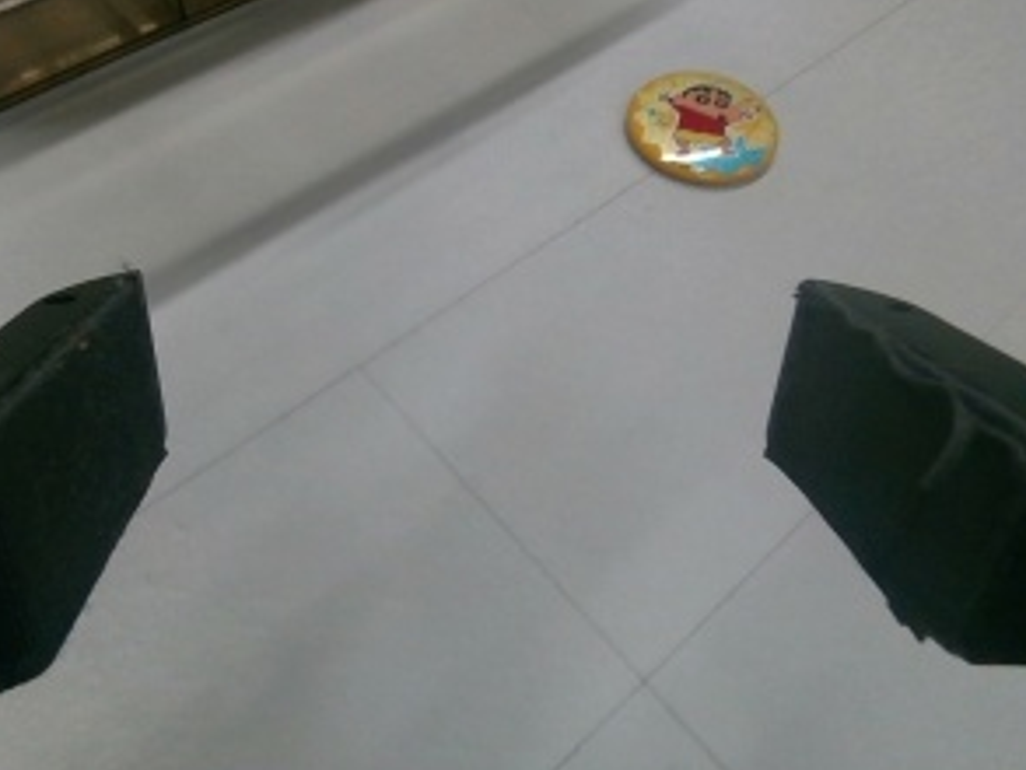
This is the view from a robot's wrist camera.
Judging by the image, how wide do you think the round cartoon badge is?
43 mm.
